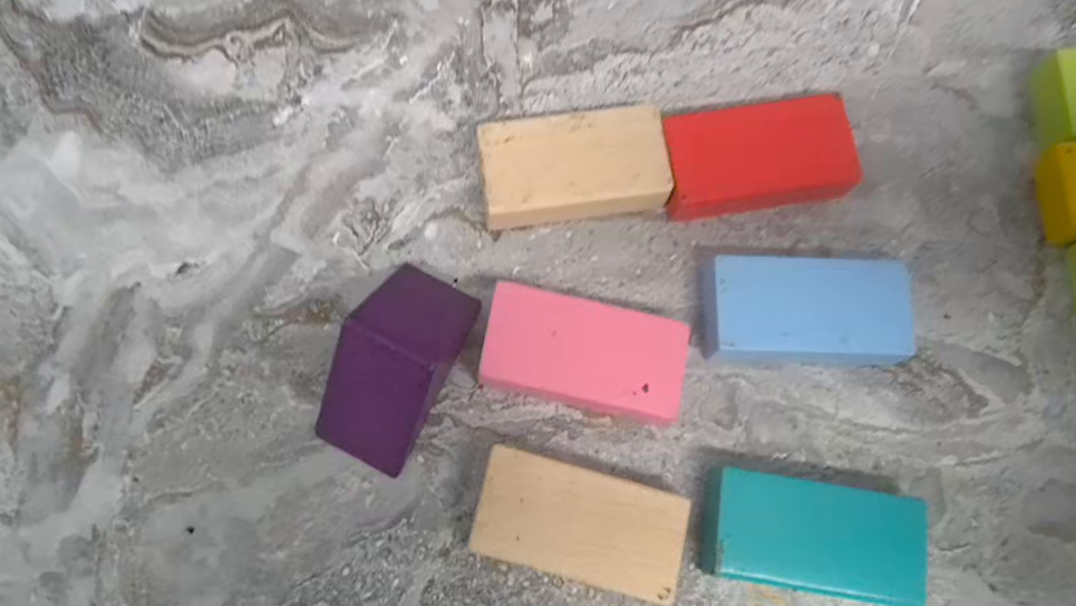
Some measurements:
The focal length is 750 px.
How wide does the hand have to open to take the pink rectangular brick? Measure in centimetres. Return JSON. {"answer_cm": 3.0}
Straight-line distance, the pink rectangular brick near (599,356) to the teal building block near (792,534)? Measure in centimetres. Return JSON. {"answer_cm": 7.2}
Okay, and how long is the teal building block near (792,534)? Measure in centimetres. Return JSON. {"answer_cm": 6.2}
